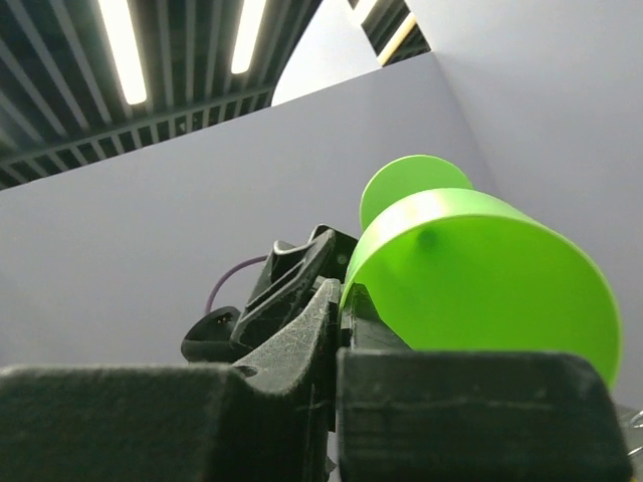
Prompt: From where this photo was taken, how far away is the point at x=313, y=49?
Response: 132 cm

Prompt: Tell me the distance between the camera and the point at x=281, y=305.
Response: 22 cm

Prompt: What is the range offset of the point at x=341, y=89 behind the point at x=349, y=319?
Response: 83 cm

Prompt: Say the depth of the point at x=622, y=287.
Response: 75 cm

